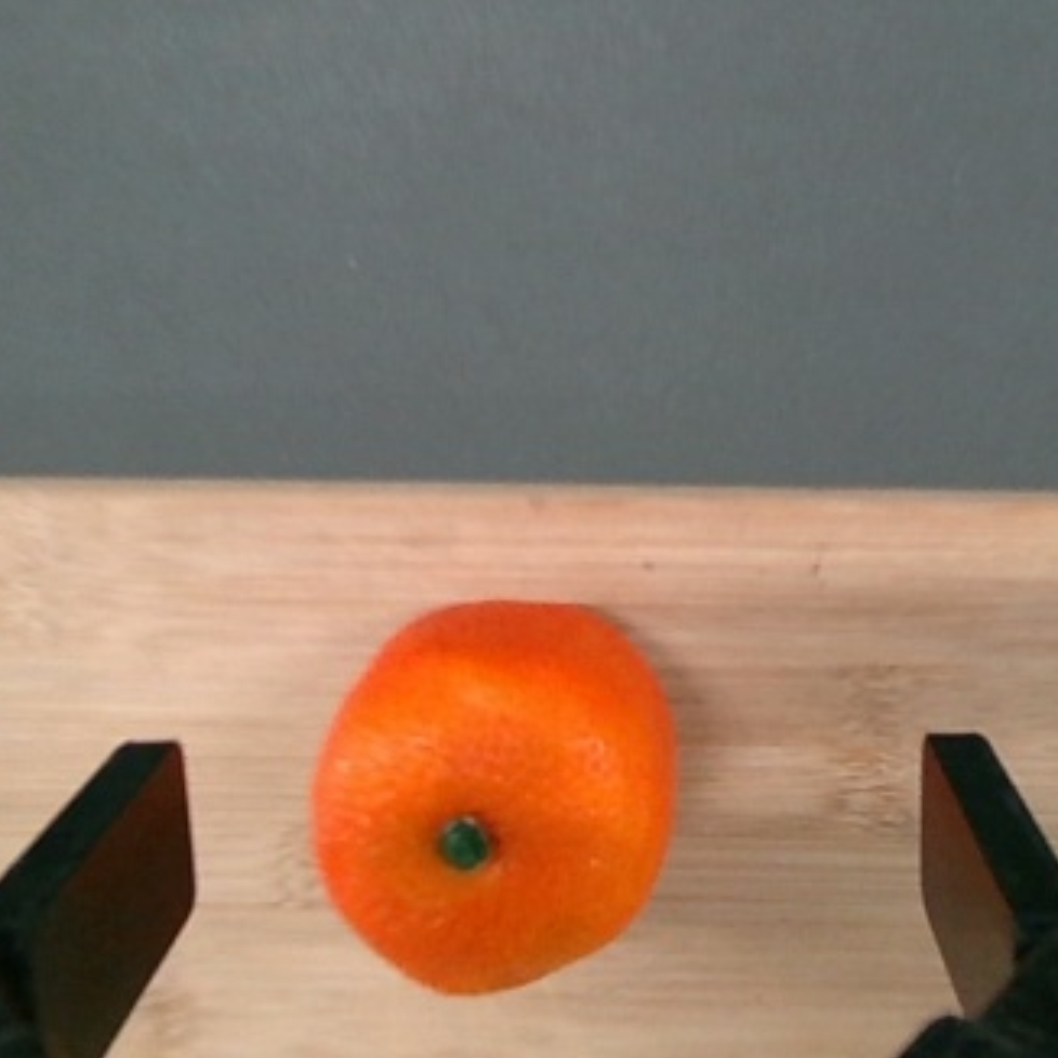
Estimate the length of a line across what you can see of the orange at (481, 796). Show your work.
True span ≈ 6.6 cm
Edges: (313, 796), (673, 796)
Span in the image = 673 - 313 = 360 px
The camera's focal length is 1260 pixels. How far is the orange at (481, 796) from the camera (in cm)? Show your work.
Depth = focal length * true span / span in the image = 1260 * 6.6 / 360 = 23.1 cm
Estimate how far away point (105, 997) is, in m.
0.13
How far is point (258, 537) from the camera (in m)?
0.27
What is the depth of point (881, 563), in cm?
26.8
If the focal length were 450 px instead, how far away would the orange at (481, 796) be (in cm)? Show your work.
Depth = focal length * true span / span in the image = 450 * 6.6 / 360 = 8.2 cm
